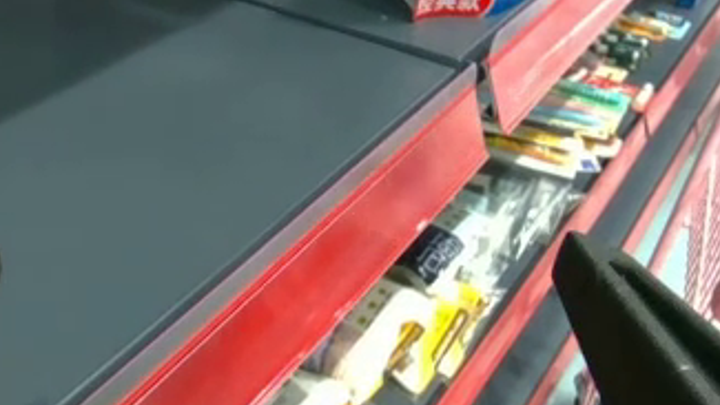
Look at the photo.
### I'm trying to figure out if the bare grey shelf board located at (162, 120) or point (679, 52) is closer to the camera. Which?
the bare grey shelf board located at (162, 120)

